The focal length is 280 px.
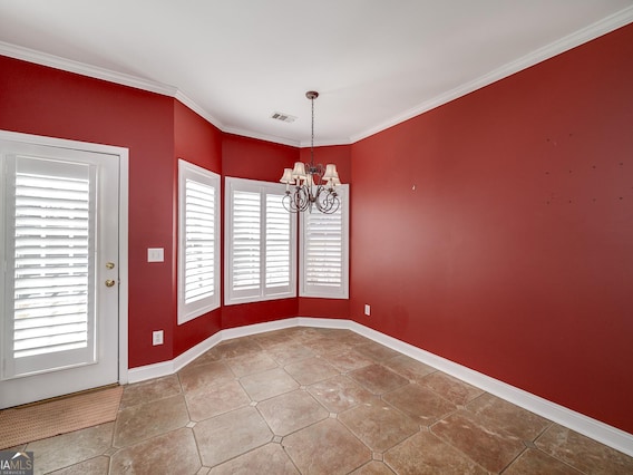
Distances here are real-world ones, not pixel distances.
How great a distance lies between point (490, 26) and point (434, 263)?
2.10 metres

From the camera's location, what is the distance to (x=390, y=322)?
3.55m

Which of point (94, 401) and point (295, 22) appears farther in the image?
point (94, 401)

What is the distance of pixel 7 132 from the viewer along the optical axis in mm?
2244

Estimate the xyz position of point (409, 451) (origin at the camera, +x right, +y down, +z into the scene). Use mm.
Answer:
(618, 1413, 1821)

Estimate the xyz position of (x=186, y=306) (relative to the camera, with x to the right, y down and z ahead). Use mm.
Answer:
(-1434, 759, 3078)

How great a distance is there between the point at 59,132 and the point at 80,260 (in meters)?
1.11

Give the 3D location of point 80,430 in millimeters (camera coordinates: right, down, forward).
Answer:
(-1700, 1397, 2019)

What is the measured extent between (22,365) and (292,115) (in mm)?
3481

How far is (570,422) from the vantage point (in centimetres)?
203

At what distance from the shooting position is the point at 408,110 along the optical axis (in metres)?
3.28

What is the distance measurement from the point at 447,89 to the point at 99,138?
11.1 ft

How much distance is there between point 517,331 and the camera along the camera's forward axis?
2.34m

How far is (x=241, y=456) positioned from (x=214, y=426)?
398mm

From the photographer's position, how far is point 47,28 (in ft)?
6.70

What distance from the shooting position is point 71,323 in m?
2.40

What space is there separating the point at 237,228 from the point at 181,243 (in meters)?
0.92

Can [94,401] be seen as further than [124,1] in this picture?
Yes

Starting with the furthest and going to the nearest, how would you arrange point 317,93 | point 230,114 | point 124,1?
point 230,114, point 317,93, point 124,1

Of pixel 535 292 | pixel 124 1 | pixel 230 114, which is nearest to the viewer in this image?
pixel 124 1

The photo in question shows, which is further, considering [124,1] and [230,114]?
[230,114]

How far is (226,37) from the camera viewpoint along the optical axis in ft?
6.93

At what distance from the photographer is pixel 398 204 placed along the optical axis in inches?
137
